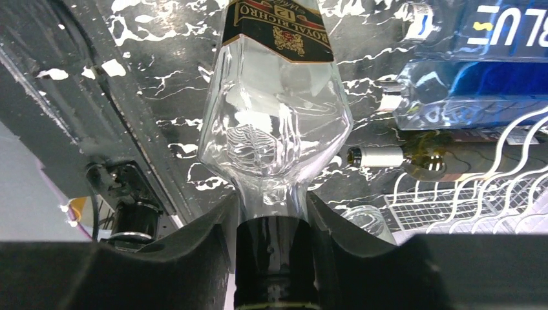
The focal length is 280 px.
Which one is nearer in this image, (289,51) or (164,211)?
(289,51)

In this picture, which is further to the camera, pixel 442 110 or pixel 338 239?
pixel 442 110

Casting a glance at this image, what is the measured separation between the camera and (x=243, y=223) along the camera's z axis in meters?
0.109

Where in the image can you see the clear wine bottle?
(274, 123)

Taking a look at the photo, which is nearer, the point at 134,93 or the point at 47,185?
the point at 134,93

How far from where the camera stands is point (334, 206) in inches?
20.62

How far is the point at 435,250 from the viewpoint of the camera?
0.110ft

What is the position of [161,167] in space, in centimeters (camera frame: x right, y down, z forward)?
(-16.0, 1.4, 39.7)

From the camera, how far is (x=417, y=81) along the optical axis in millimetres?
305

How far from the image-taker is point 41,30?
0.848ft

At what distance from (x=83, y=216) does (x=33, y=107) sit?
7.86 inches

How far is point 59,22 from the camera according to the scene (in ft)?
0.842

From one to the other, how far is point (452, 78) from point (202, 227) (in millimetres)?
312

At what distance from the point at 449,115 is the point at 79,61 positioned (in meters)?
0.397

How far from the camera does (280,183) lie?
0.114 metres

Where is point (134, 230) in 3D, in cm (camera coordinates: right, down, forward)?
(-19.0, 9.9, 37.7)

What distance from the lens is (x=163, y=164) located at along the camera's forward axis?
393mm

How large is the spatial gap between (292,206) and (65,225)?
1.583 ft
